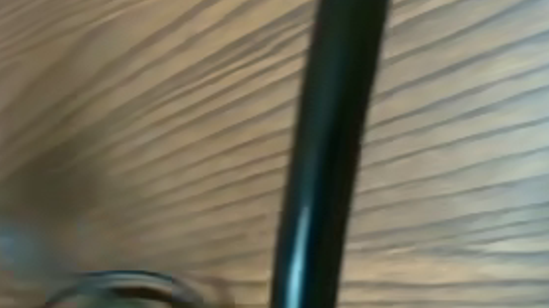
Looking through the camera, point <251, 143> is about 10.4 inches away.
By my estimate, point <44, 103> is 13.5 inches from the camera.
The estimated depth of point <83, 285> from the camera is 13.5 inches.
The direct distance between point <437, 178> and point <451, 141> works out to 0.6 inches.
In camera coordinates, point <451, 141> has a depth of 8.3 inches.
In camera coordinates, point <437, 178> has a depth of 8.5 inches.
As the crow flies, point <496, 119> to point <83, 285> is 9.3 inches.
Between point <496, 119> and point <291, 4>, the lens is nearest to point <496, 119>.
